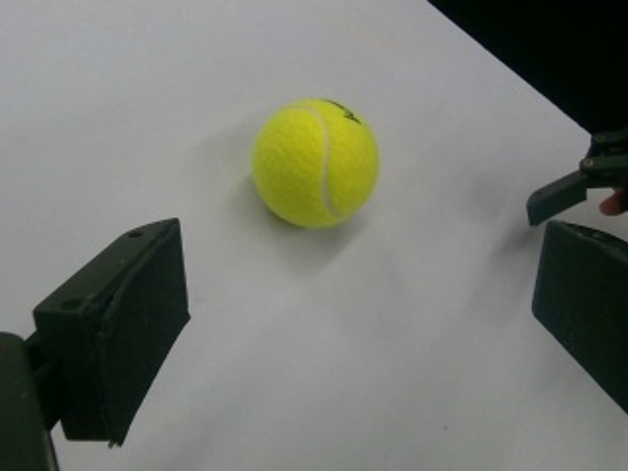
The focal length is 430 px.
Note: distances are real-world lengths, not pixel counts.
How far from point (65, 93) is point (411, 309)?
227 millimetres

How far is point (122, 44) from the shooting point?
0.867 feet

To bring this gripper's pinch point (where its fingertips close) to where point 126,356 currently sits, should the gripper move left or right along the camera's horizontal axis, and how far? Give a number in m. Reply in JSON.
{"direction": "left", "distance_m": 0.043}

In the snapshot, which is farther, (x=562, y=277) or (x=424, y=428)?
(x=424, y=428)

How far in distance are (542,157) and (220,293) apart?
310 mm

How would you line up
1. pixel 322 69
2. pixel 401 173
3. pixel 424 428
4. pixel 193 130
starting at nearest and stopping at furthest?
1. pixel 424 428
2. pixel 193 130
3. pixel 401 173
4. pixel 322 69

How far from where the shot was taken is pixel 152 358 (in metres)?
0.083

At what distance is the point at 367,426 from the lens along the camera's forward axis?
0.203 metres

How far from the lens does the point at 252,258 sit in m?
0.225

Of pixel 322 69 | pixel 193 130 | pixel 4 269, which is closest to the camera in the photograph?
pixel 4 269

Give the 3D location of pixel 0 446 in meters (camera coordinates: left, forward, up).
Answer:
(0.035, 0.047, -0.023)

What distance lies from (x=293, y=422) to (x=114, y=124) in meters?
0.182

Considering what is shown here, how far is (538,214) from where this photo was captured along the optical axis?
0.277 metres

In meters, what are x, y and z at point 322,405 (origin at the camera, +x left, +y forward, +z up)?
(-0.004, 0.200, -0.080)

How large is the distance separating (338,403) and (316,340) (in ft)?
0.103

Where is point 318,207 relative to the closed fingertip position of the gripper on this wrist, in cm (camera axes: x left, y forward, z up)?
(0.8, 9.5, 1.6)

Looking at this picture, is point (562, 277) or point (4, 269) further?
point (4, 269)

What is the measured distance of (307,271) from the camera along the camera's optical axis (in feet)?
0.762

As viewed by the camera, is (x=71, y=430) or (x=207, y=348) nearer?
(x=71, y=430)

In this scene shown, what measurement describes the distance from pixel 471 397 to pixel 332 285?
3.84 inches

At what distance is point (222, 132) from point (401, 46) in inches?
8.15

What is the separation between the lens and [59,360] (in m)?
0.065

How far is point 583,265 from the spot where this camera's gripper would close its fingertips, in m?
0.052

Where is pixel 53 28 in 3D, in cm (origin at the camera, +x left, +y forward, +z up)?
(15.4, 25.1, 12.3)

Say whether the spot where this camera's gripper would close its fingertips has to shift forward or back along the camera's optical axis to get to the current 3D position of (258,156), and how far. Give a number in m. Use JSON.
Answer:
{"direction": "forward", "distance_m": 0.098}

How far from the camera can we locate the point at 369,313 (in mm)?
234

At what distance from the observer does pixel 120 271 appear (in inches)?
2.94
